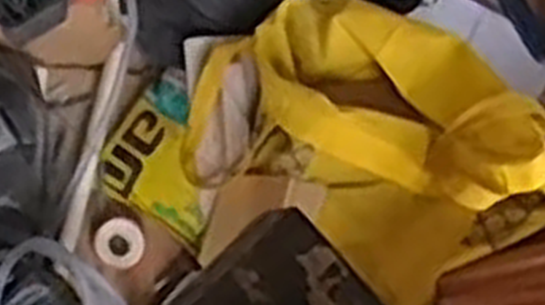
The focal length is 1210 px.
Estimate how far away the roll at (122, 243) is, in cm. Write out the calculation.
Edges: (120, 216), (120, 270)
Real size ≈ 5.7 cm
Apparent size = 270 - 216 = 54 px
Distance from the camera = focal length × real size / apparent size = 1210 × 5.7 / 54 = 127.7 cm
